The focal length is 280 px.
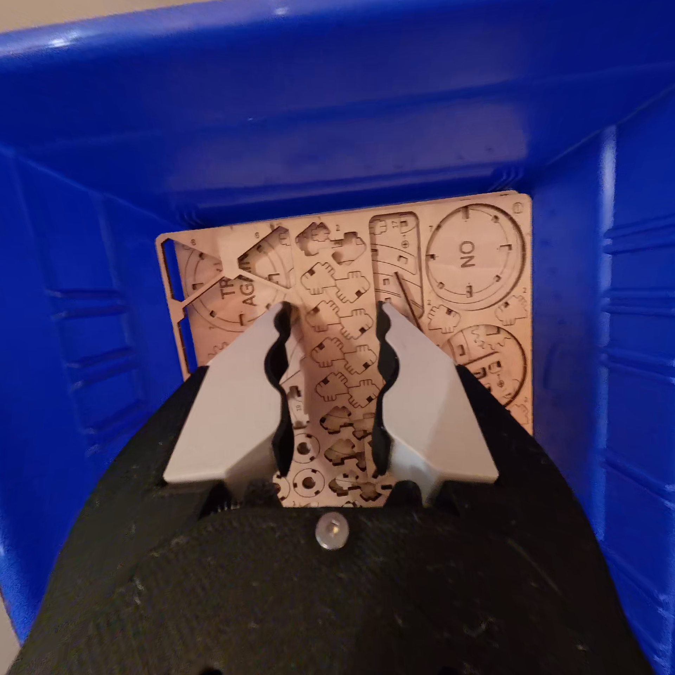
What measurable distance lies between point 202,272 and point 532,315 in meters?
0.18

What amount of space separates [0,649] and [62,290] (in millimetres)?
243

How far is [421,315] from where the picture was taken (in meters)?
0.15

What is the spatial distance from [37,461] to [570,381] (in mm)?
206

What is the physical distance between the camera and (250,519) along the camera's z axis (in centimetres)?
5.1

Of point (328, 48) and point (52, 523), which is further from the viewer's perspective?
point (52, 523)

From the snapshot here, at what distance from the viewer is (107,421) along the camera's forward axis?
105 mm

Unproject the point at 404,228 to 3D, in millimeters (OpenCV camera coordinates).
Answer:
(35, -57, 148)

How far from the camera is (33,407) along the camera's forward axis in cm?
8.3

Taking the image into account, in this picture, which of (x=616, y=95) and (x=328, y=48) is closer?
(x=328, y=48)

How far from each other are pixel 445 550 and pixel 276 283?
13.1 centimetres

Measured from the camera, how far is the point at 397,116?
0.09 m

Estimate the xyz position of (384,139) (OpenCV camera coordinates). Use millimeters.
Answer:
(16, -69, 99)

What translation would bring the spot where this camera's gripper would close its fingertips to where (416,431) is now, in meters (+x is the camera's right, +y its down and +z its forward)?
(0.020, 0.038, -0.080)

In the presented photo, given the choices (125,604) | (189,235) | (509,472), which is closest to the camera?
(125,604)

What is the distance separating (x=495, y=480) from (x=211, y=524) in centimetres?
5.8

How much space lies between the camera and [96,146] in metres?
0.09

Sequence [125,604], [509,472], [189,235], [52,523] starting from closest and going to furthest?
[125,604]
[509,472]
[52,523]
[189,235]

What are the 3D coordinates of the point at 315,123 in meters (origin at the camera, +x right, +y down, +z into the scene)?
(-0.007, -0.066, 0.087)

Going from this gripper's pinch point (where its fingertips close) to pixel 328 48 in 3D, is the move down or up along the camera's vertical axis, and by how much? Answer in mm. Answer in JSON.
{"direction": "up", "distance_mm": 51}

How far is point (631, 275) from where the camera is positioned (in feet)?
0.34

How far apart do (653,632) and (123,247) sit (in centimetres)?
26.4

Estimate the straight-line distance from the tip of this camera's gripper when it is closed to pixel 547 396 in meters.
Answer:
0.12

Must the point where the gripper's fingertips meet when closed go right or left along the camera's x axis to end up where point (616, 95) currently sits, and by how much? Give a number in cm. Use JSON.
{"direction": "right", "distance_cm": 8.8}

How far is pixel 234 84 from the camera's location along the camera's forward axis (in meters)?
0.07

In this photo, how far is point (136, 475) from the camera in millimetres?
62
